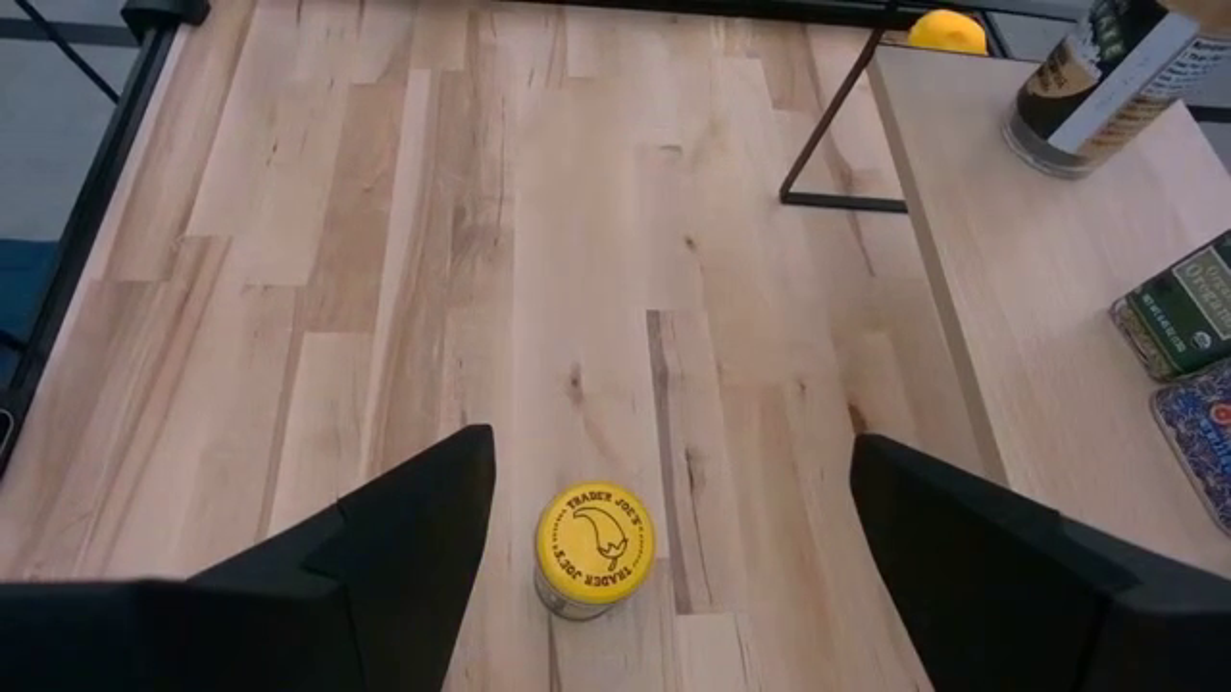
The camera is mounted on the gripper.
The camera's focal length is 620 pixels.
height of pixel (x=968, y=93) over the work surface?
14.7 centimeters
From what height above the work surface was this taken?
36.7 centimeters
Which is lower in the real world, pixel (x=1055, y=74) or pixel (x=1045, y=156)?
Pixel (x=1045, y=156)
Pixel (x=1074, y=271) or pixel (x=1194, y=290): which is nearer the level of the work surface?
Pixel (x=1074, y=271)
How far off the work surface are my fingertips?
26.4 centimeters
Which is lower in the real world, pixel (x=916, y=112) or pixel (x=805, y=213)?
Pixel (x=805, y=213)
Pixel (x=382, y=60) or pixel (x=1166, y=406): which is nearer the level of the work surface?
Pixel (x=382, y=60)
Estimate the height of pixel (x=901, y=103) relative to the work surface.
14.7 centimeters
